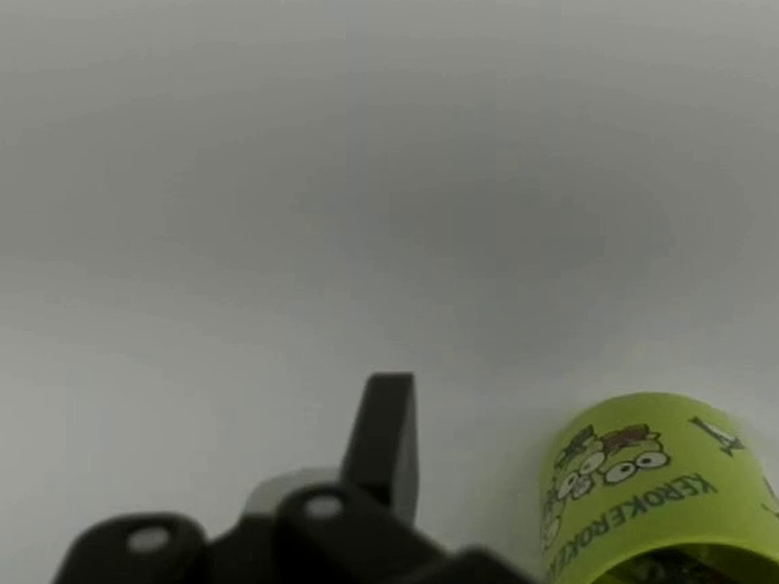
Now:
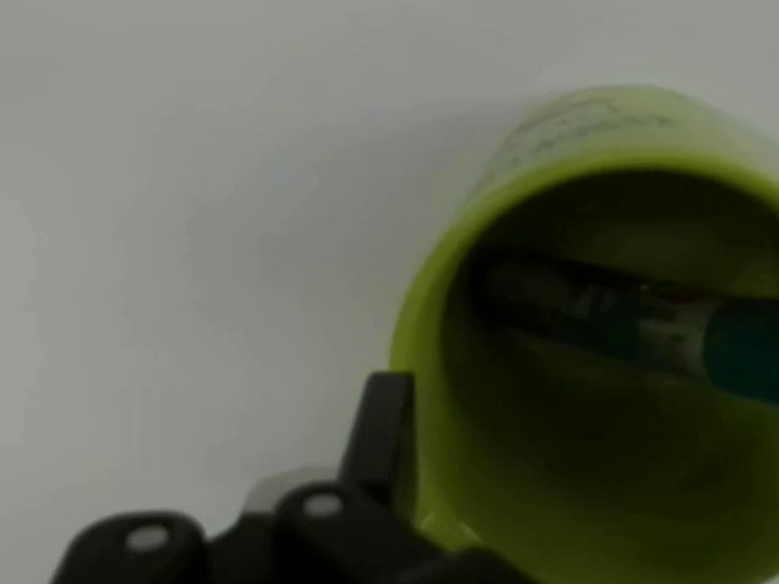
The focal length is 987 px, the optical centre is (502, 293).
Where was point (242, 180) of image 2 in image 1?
hidden
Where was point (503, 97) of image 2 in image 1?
[569, 402]
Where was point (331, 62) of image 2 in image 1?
[452, 382]
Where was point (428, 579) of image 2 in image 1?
on the gripper
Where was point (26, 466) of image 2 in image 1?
out of view
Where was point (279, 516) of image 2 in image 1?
on the gripper
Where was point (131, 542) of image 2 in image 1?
on the gripper
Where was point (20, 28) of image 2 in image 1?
[232, 363]
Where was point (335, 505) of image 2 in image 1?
on the gripper
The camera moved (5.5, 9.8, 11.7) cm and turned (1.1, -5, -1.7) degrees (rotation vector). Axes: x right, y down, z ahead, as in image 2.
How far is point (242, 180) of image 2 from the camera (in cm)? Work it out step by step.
In image 1: hidden, so can't triangulate
Depth ≈ 26.0 cm
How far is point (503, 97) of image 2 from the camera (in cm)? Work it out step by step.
In image 1: (569, 402)
Lens distortion: small
Without the rotation = (569, 402) rotated by (-1.1, 5, 1.7) degrees = (653, 426)
Disparity in y = 426 - 97 = 329 px
Pixels from centre = 426 - 293 = 133 px
Depth = (focal length · move down - pixels from centre · move ahead) / disparity = (987 · 9.8 - 133 · 11.7) / 329 = (9672.6 - 1556.1) / 329 = 8116.5 / 329 = 24.7 cm
